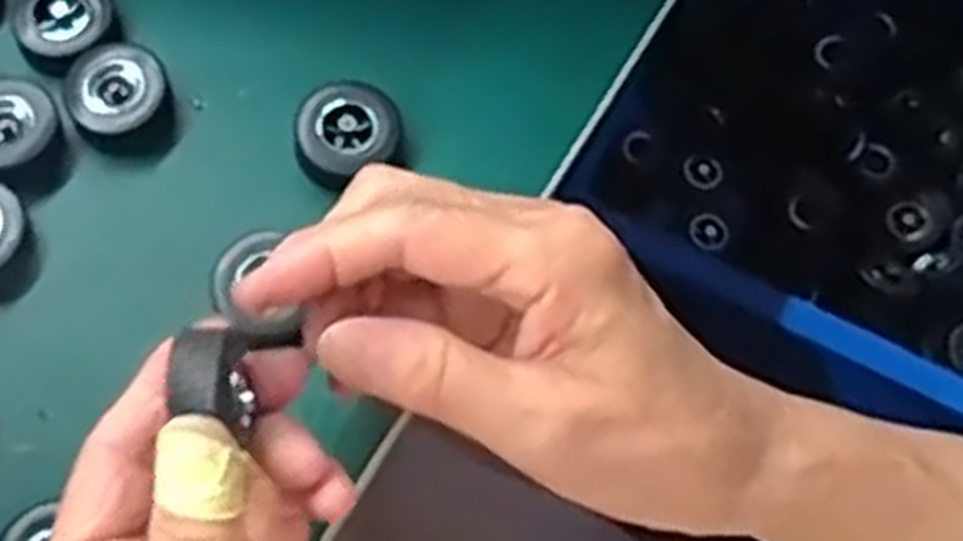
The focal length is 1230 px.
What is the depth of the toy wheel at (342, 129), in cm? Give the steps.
Endpoints: (337, 81), (337, 192)
Actual span: about 3.9 cm
Apparent span = 192 - 81 = 111 px
Distance = focal length * actual span / apparent span = 1230 * 3.9 / 111 = 43.2 cm
